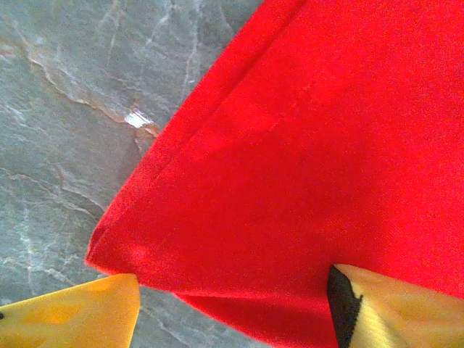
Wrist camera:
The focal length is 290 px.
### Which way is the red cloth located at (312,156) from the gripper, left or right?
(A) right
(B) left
A

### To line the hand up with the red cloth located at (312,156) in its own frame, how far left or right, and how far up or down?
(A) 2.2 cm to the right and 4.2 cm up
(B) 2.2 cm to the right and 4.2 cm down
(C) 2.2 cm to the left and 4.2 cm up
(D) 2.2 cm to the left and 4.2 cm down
A

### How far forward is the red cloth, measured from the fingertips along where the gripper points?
0.6 cm

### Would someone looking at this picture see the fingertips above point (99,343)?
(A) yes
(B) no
A

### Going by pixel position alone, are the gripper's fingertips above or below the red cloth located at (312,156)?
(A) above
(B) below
B

